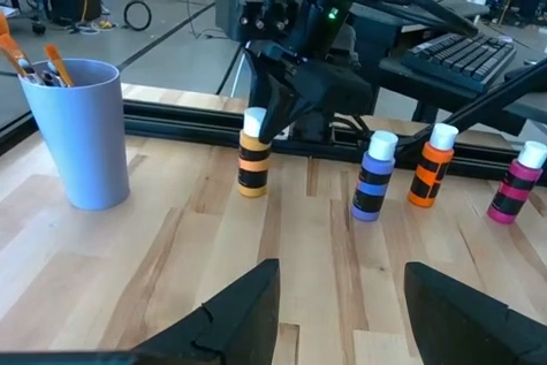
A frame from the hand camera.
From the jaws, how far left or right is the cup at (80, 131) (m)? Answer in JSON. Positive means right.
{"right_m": -0.211}
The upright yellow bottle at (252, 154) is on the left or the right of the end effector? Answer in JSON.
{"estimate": "left"}
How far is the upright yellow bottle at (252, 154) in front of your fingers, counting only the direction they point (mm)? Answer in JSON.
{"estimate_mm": 298}
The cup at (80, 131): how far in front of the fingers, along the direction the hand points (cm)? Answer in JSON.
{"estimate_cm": 22.9}
